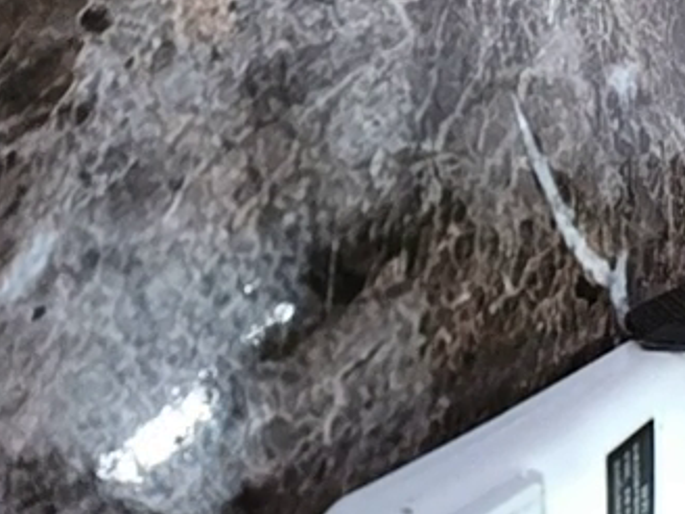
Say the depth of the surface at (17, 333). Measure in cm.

7.1

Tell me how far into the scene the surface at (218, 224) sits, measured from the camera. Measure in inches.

3.4

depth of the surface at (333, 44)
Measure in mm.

96

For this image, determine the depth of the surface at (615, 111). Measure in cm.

13.9

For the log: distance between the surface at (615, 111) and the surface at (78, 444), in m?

0.119

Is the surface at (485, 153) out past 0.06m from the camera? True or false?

true

